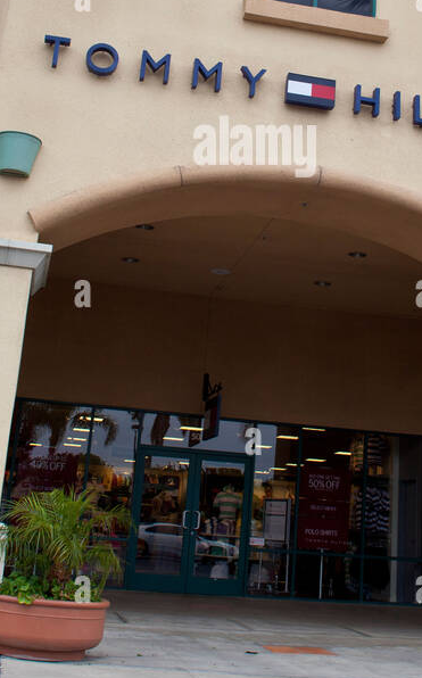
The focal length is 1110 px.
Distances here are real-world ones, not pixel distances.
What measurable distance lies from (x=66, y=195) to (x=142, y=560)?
27.9ft

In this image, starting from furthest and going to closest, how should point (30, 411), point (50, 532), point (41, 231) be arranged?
point (30, 411), point (41, 231), point (50, 532)

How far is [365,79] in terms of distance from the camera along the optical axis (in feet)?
42.1

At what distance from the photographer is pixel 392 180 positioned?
12663mm

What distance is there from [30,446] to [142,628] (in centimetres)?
634

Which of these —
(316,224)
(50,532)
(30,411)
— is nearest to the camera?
(50,532)

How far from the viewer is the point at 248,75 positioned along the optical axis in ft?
40.6

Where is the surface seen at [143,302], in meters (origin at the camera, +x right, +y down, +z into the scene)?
(-1.14, -0.64, 18.88)

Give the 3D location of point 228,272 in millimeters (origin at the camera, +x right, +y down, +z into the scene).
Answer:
(273, -1073, 17743)

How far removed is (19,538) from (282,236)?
761 centimetres

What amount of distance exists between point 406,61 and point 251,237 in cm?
394

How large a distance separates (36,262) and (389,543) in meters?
10.2

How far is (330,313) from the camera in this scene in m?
19.5

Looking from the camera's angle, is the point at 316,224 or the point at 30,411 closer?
the point at 316,224

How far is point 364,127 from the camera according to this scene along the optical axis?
1272 cm

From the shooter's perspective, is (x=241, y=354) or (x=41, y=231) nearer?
(x=41, y=231)

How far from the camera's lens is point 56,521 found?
933 centimetres

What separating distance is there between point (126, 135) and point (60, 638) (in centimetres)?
537

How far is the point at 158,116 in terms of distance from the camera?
39.9ft

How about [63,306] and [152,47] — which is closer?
[152,47]

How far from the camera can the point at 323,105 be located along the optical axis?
12525mm

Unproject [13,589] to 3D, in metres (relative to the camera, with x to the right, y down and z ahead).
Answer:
(-1.62, 2.03, 9.48)

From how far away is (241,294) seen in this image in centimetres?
1889
